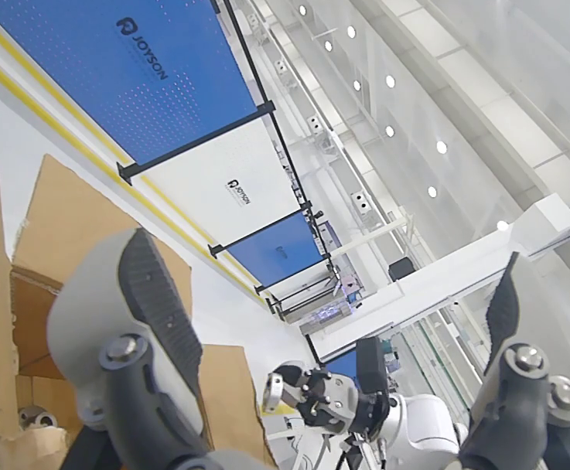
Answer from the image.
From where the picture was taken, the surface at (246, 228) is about 3.7 m away.
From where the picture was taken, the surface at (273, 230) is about 3.9 m away.
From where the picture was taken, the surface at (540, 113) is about 4.7 m away.
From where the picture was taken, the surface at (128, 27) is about 2.0 m away.
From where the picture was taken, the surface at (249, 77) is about 2.6 m away.
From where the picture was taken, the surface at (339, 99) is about 7.9 m away.
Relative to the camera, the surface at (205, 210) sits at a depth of 3.3 m.
